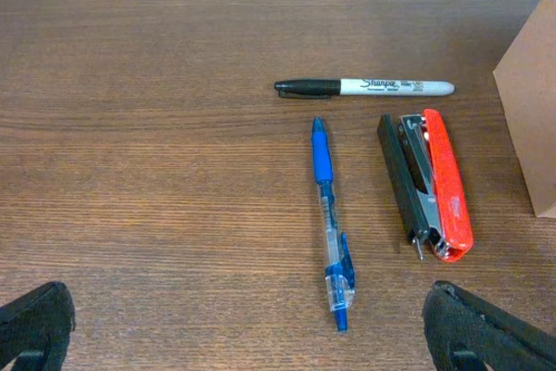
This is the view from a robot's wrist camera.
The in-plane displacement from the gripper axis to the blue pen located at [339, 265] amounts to 1.9 inches to the right and 2.5 inches down.
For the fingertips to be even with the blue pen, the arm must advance 3.4 inches.
